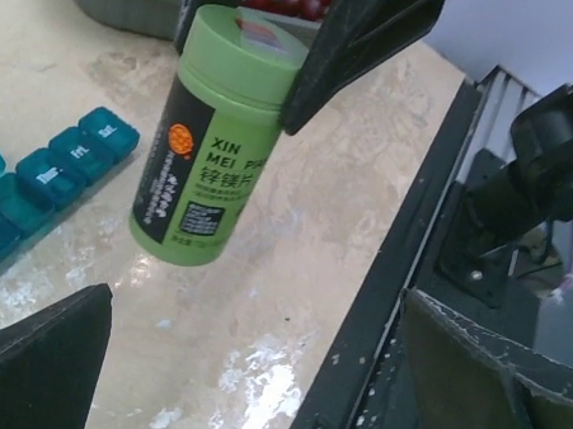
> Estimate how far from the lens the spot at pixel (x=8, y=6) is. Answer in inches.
approx. 16.3 in
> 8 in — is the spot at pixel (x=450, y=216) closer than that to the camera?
no
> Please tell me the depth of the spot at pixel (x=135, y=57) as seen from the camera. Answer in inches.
approx. 17.4 in
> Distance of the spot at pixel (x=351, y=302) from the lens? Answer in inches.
approx. 15.7 in
